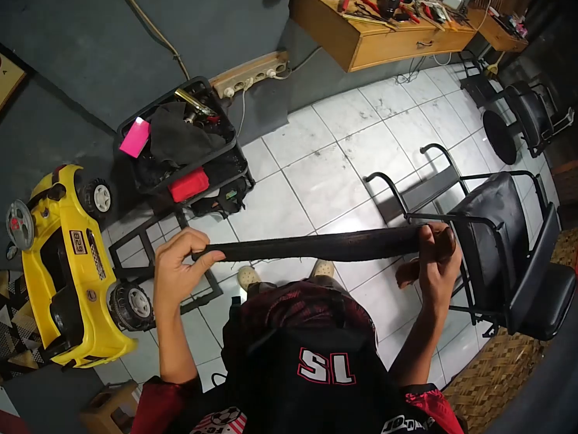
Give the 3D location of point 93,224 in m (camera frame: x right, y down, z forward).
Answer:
(-0.624, 0.018, 0.576)

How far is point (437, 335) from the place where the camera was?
0.271 meters

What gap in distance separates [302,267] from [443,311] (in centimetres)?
98.9

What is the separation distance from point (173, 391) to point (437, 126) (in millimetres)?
1938

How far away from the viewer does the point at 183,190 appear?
2.973 ft

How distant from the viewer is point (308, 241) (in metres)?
0.291

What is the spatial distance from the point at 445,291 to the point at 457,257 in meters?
0.048

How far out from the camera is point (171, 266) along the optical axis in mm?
264

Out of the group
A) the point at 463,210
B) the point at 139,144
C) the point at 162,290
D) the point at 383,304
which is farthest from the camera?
the point at 383,304

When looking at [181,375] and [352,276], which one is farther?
[352,276]

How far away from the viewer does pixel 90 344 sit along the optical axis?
386 mm

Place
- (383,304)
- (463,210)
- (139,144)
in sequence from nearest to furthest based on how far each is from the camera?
(139,144) → (463,210) → (383,304)

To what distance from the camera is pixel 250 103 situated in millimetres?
987

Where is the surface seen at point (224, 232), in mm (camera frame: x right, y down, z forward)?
(-366, 88, 1320)

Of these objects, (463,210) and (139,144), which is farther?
(463,210)

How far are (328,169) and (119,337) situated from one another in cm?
125.7

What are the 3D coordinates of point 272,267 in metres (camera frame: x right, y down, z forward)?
(-0.088, 0.271, 1.262)

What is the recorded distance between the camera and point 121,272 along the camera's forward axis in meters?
1.200

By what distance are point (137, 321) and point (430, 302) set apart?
0.686 metres

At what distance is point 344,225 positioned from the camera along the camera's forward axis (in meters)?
1.286

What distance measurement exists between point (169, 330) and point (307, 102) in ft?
4.521

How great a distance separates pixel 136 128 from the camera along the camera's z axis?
2.016 feet

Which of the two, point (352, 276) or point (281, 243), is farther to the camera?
point (352, 276)
